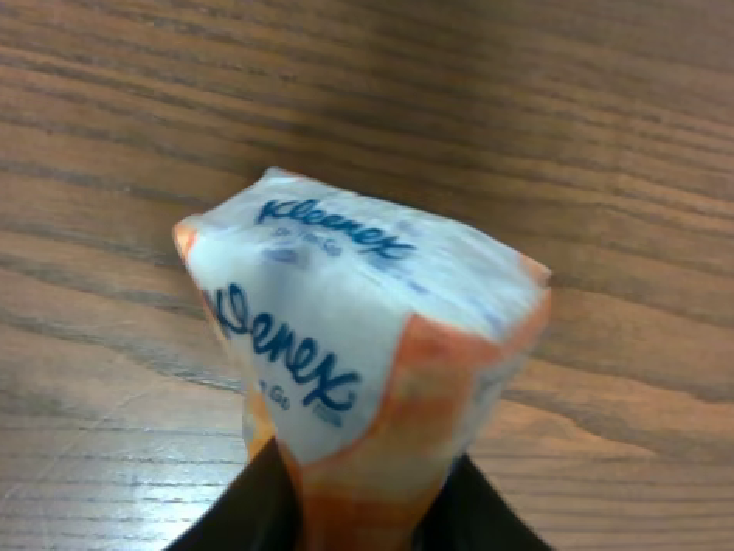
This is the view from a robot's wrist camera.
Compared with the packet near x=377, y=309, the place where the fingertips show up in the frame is lower.
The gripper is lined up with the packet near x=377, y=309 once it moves 0.5 centimetres to the right and 3.0 centimetres up.
